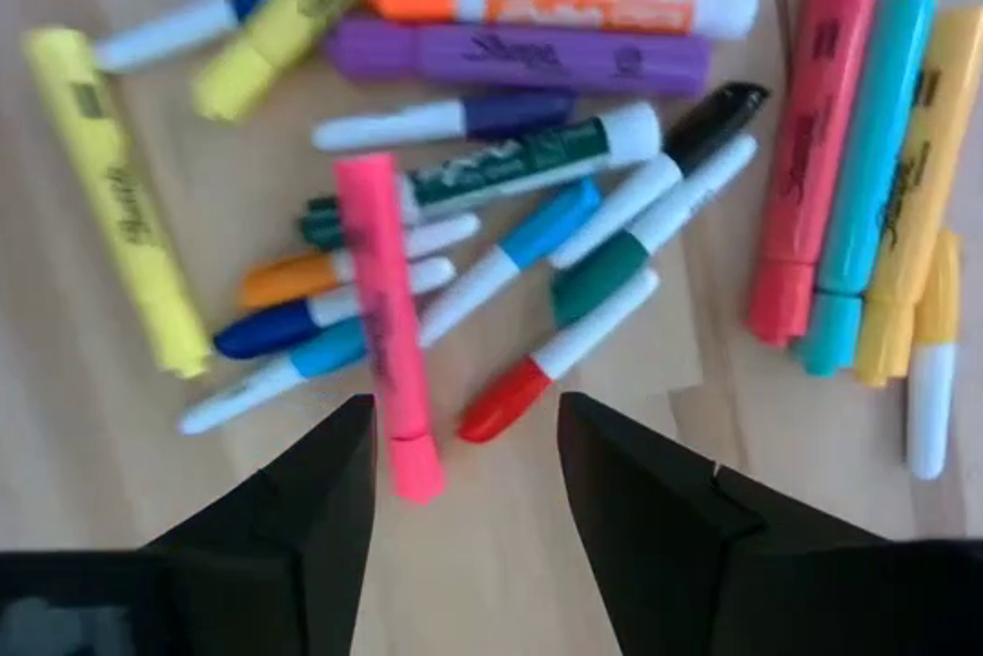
Q1. Tell me the sideways offset of the pink marker near (388, 328) relative to the end effector. [millimeters]
A1. left by 22 mm

Q2. What's the forward offset of the pink marker near (388, 328) from the fingertips along the tool axis in millimeters?
A2. 80 mm

